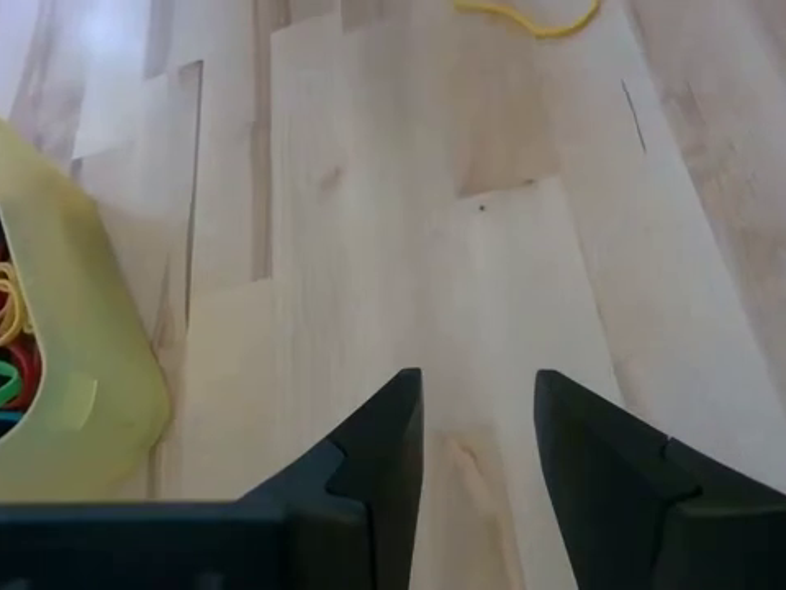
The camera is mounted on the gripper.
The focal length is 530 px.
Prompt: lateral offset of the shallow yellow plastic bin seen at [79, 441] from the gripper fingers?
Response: Left 0.133 m.

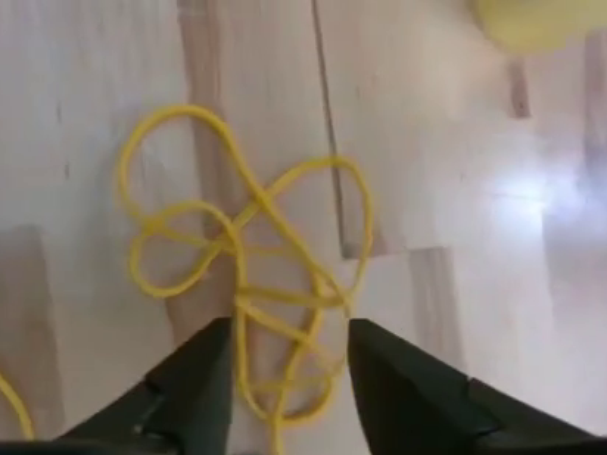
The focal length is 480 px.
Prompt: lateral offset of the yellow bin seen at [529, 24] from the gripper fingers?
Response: Right 0.081 m.

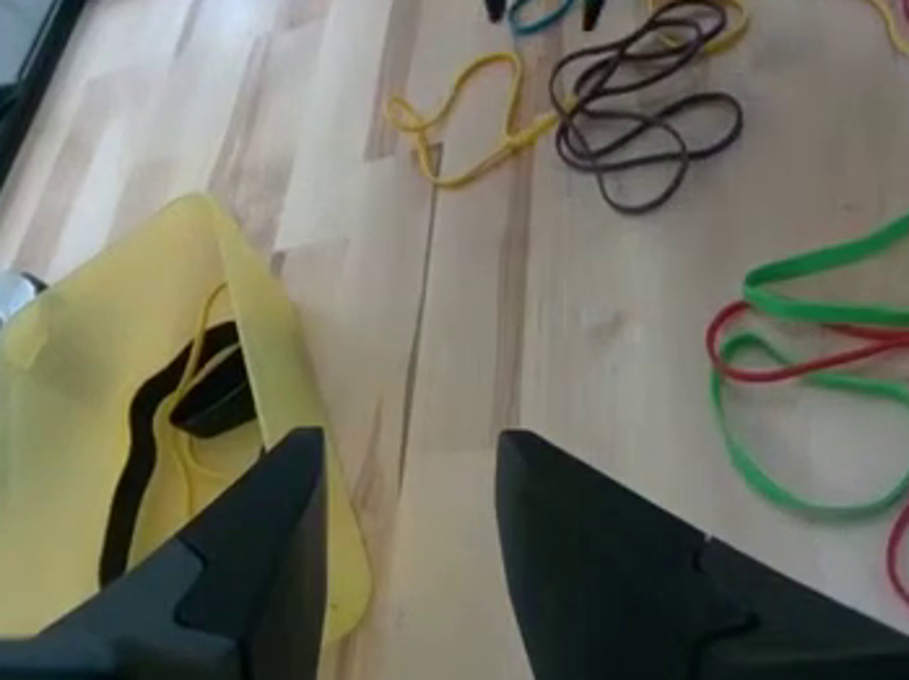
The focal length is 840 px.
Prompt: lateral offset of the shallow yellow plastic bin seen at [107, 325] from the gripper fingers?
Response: Left 0.119 m.

